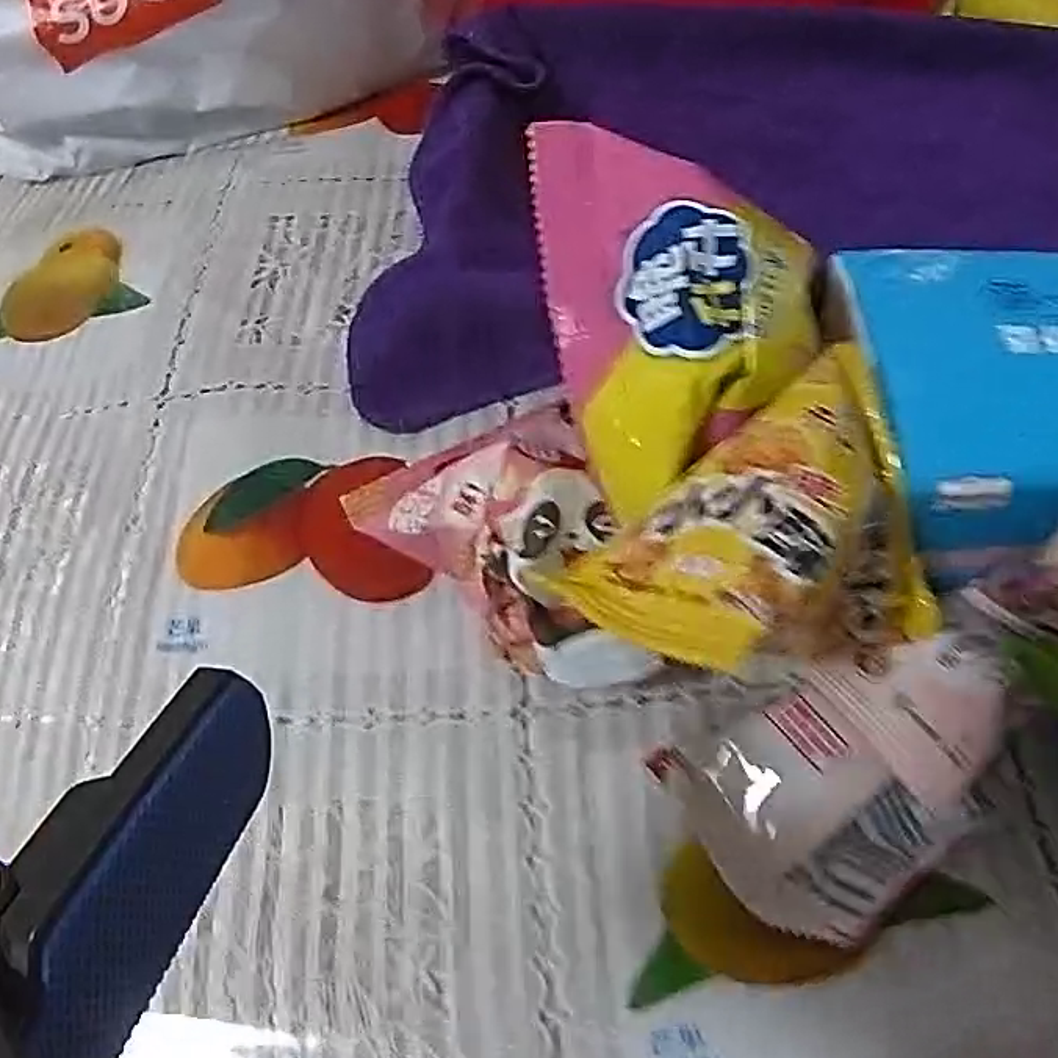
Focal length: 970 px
Input: If this photo were mirrored left to right, would the blue tissue pack end up on the left half?
Output: yes
Input: If the camera rolled a full turn around its lens axis, which side of the image would the blue tissue pack be on, left or right?
Output: right
Input: Viewing this photo on a small screen that starts at the top and scrolls down, which of the blue tissue pack or the yellow packet near <742, 550> comes into view last?
Output: the yellow packet
Input: In OpenGL-style texture coordinates with v = 0 at the bottom of the image, which has the greater v, the blue tissue pack or the yellow packet near <742, 550>?
Output: the blue tissue pack
Input: Which edge of the photo, left or right, is the purple towel near <863, 125> farther from?
Output: left
